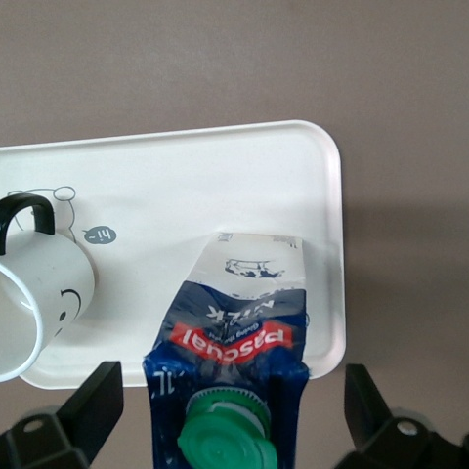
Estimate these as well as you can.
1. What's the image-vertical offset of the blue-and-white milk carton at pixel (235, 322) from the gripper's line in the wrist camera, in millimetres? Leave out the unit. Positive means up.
17
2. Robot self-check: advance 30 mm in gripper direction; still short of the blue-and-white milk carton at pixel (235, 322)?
No.
